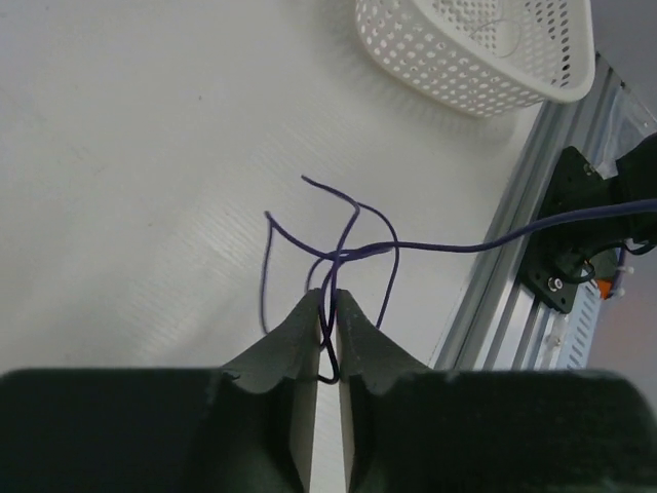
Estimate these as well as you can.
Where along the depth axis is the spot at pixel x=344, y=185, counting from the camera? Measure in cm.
32.3 centimetres.

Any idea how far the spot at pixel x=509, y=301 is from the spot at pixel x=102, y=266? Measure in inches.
13.2 inches.

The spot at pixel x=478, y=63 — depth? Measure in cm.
30.8 centimetres.

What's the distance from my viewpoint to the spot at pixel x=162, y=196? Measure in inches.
10.2 inches.

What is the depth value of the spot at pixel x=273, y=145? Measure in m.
0.302 metres.

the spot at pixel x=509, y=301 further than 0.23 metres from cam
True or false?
True.

